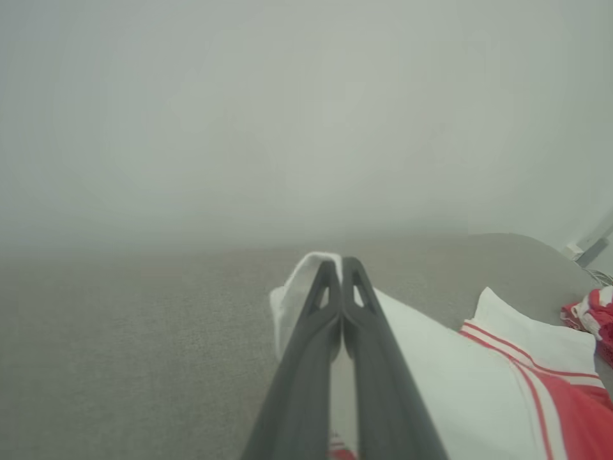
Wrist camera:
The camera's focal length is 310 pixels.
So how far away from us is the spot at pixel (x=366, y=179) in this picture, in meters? 0.533 meters
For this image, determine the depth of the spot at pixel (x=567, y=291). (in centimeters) 43.9 centimeters
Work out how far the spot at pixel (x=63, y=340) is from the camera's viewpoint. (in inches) 8.6 inches
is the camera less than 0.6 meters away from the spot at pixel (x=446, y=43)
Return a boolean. True
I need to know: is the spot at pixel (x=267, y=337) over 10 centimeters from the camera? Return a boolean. True
